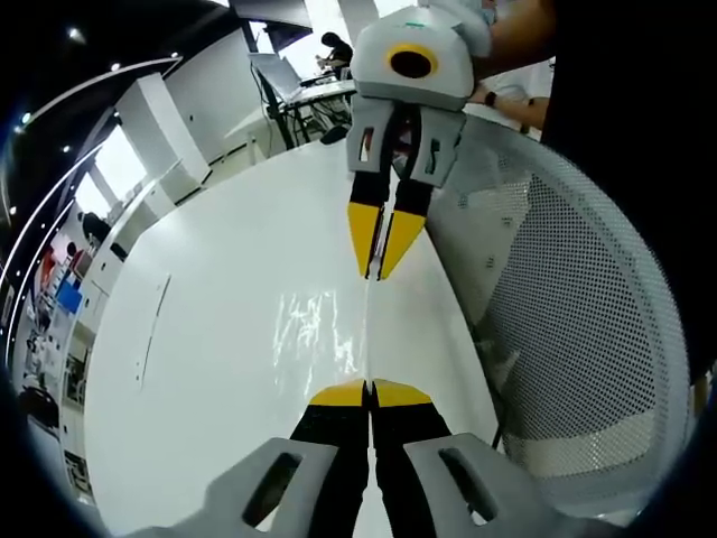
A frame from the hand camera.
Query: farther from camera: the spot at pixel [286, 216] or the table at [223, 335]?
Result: the spot at pixel [286, 216]
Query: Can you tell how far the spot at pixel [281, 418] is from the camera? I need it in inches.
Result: 8.3 inches
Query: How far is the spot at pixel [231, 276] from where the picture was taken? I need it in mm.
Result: 373 millimeters
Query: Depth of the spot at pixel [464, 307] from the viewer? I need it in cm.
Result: 27.8 centimeters
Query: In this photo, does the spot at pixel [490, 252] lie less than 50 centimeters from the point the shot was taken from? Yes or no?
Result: yes
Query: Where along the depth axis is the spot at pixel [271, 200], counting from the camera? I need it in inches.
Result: 19.7 inches
